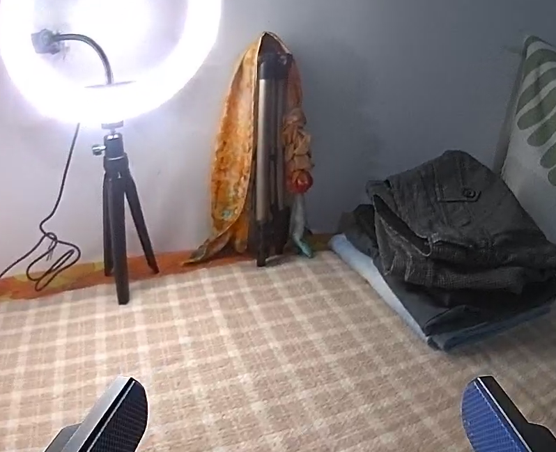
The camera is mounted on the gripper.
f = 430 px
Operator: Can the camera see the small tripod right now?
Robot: Yes.
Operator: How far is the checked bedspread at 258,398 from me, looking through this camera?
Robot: 14.8 inches.
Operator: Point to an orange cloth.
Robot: 233,147
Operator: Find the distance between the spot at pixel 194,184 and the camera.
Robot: 23.9 inches.
